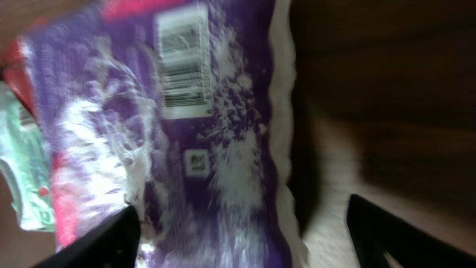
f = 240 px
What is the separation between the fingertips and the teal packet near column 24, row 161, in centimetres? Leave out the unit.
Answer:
15.7
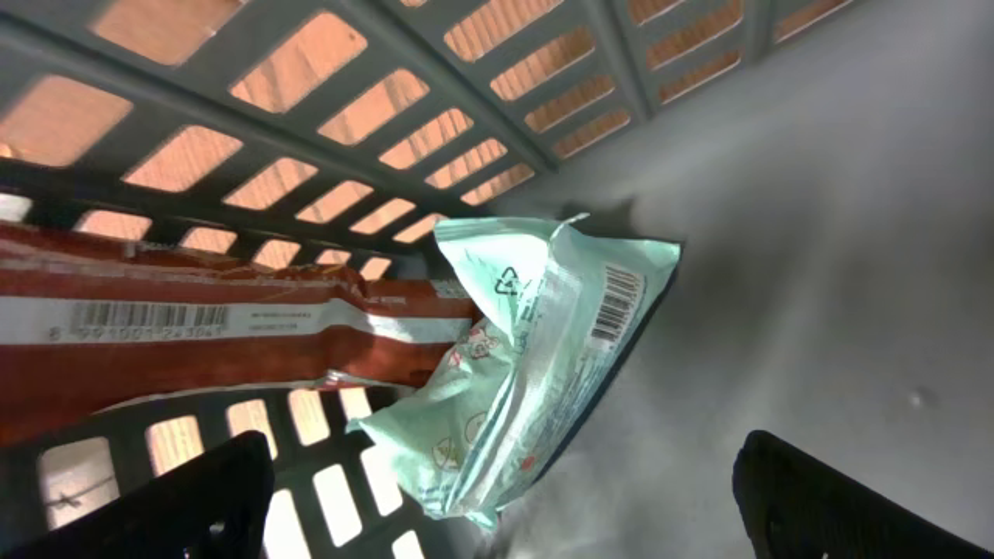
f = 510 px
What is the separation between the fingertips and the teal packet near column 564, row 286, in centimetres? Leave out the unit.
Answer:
6.8
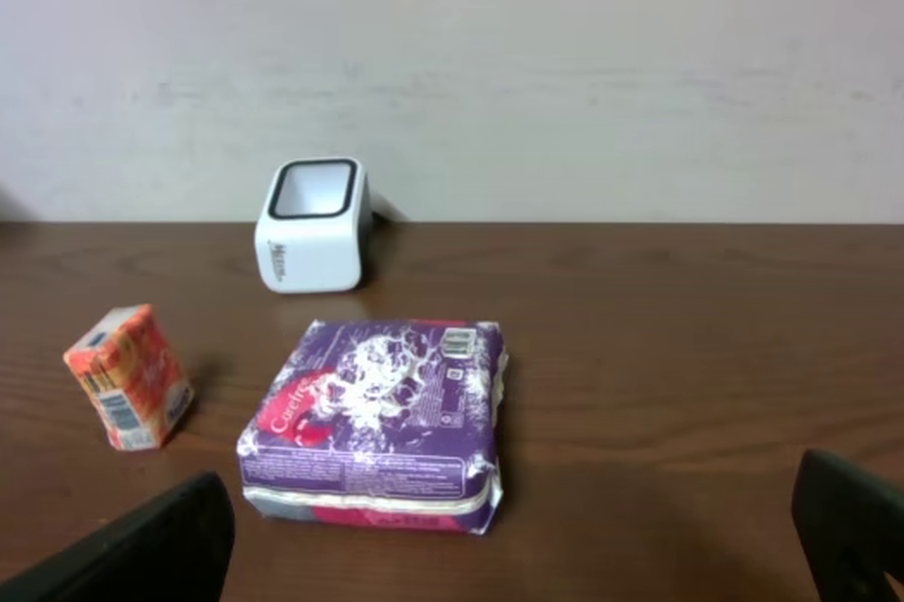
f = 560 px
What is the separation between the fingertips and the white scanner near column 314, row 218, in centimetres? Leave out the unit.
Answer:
41.5
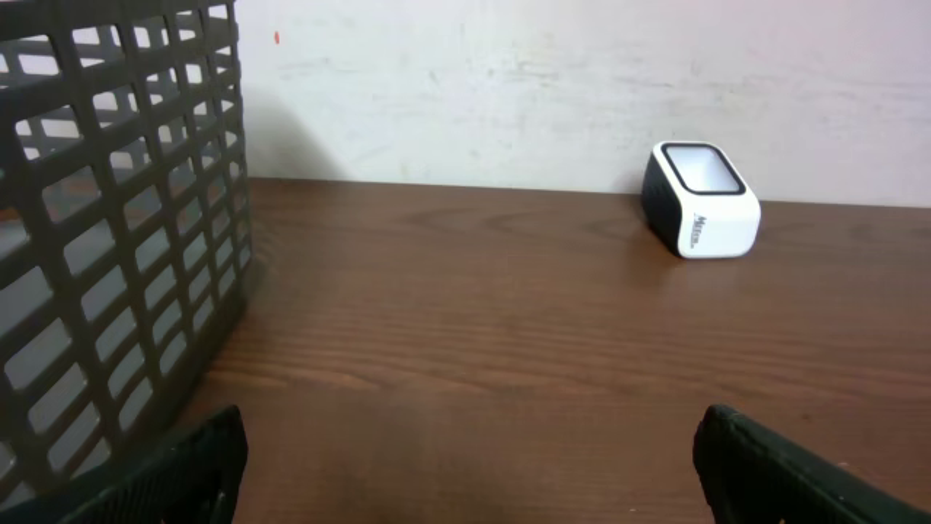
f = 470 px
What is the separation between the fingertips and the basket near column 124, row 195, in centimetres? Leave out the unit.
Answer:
19.1
